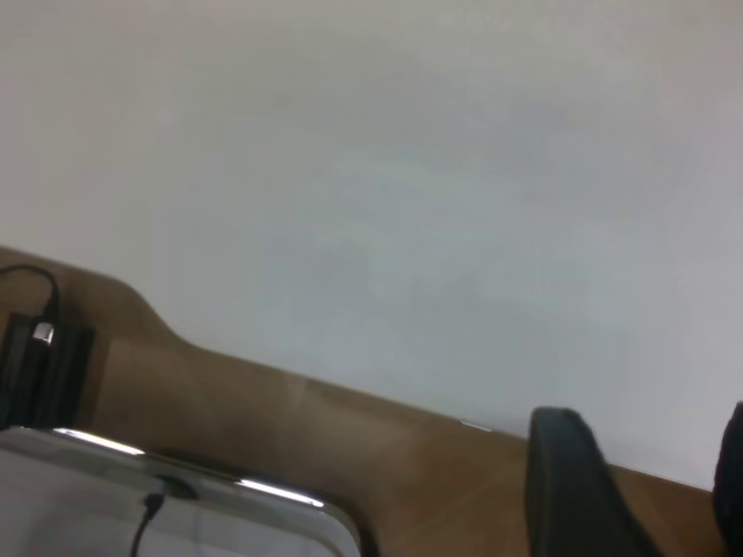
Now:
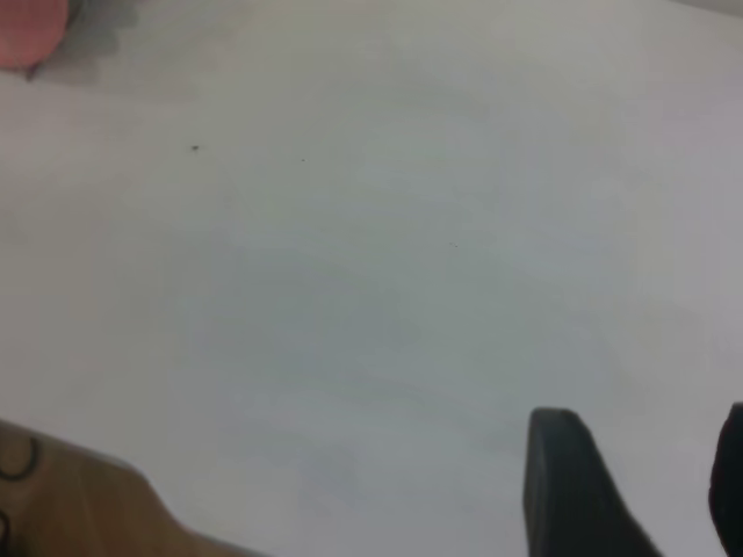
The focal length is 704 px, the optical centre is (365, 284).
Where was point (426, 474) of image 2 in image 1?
[437, 278]
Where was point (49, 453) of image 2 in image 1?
[31, 273]
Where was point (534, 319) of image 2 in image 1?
[568, 87]
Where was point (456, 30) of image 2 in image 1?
out of view
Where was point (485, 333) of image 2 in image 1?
[508, 109]
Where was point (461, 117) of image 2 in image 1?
out of view
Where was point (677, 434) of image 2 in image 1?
[725, 218]
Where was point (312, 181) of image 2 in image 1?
out of view
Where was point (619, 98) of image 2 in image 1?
out of view
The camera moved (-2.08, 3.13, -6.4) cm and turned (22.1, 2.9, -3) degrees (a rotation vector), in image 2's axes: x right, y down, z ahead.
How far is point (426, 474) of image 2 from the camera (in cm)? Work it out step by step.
Match in image 1: (437, 278)
Lens distortion: small
Corrected for the turn = (437, 278) rotated by (-22.1, -2.9, 3) degrees = (398, 566)
Parallax in y = 566 - 474 = 92 px
Pixels from centre = 566 - 284 = 282 px
Depth = (focal length · move down - pixels from centre · move ahead) / parallax = (704 · 3.13 - 282 · (-6.4)) / 92 = (2203.52 - (-1804.8)) / 92 = 4008.32 / 92 = 43.6 cm
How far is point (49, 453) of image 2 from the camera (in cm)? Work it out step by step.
Match in image 1: (31, 273)
Lens distortion: small
Corrected for the turn = (31, 273) rotated by (-22.1, -2.9, 3) degrees = (-45, 540)
Parallax in x = -45 - 49 = -94 px
Pixels from centre = -45 - 365 = -410 px
Depth = (focal length · move right - pixels from centre · move ahead) / parallax = (704 · (-2.08) - (-410) · (-6.4)) / (-94) = (-1464.32 - 2624) / (-94) = -4088.32 / (-94) = 43.5 cm
